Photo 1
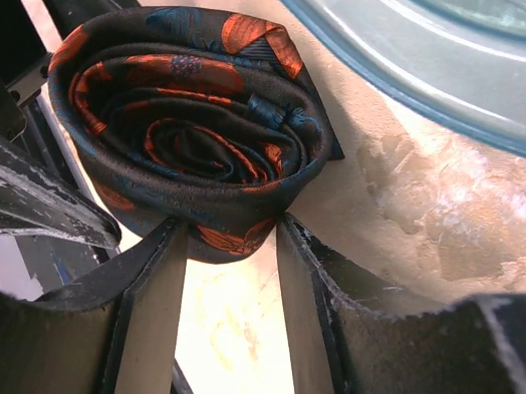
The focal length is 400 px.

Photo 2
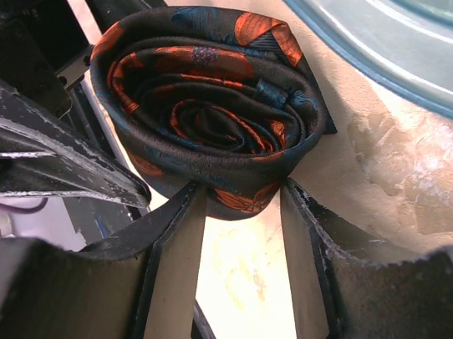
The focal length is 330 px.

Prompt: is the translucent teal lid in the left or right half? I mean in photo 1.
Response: Right

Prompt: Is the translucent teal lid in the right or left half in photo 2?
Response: Right

